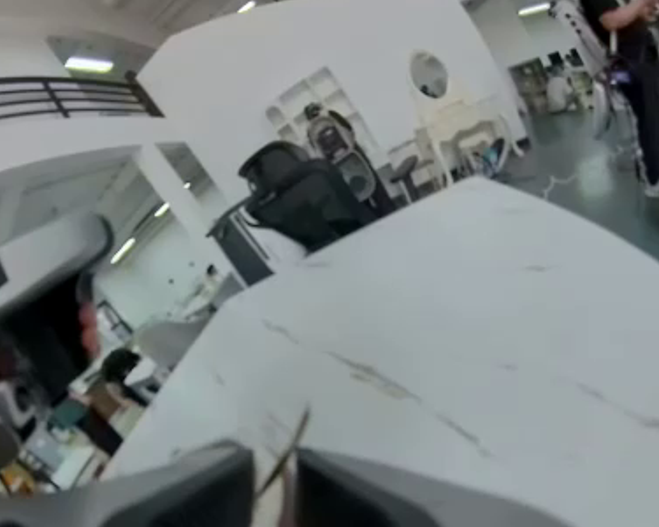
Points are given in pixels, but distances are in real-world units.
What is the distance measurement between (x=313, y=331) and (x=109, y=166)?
388.9 cm

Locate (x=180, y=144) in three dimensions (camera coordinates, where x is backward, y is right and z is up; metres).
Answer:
(-3.241, -1.962, 1.733)

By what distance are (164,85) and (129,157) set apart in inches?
50.67

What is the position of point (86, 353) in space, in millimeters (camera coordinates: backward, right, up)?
(-122, -160, -54)

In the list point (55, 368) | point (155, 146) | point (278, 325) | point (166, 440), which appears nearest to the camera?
point (55, 368)

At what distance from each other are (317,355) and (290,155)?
31.87 inches

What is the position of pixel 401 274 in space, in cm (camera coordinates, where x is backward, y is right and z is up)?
(-34.9, 9.4, -1.3)

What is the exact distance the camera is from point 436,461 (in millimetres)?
125

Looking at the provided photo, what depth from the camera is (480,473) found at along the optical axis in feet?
0.349

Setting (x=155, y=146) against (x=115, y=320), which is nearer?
(x=155, y=146)

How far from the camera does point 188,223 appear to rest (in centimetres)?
281.1

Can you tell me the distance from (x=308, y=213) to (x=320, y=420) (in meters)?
0.908

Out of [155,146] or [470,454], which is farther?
[155,146]

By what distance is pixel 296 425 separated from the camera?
0.197 metres

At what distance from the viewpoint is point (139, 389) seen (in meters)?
1.517

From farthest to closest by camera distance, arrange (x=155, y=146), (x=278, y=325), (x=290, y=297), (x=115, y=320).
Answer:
(x=115, y=320)
(x=155, y=146)
(x=290, y=297)
(x=278, y=325)

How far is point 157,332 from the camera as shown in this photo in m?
1.055

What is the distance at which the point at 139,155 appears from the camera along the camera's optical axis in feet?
8.345

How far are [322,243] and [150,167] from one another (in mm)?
2622

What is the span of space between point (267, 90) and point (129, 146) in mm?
1712

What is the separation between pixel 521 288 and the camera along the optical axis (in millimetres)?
218

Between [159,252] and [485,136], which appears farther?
[159,252]

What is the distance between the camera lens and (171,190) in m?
2.689
